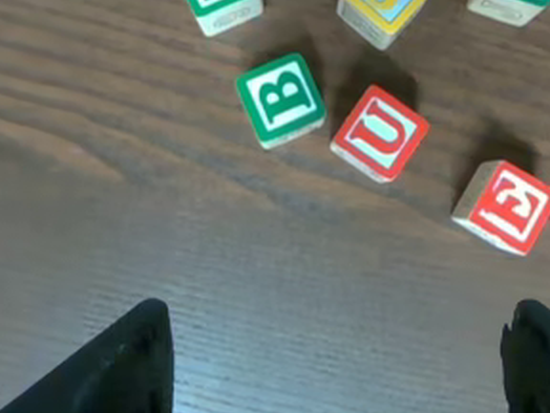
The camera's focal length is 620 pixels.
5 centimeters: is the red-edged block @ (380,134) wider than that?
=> nope
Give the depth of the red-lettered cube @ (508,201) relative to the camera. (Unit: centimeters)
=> That's 25.7 centimeters.
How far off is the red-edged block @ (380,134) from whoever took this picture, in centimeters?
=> Close to 25.7 centimeters.
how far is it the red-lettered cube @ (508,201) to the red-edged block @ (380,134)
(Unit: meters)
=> ~0.060 meters
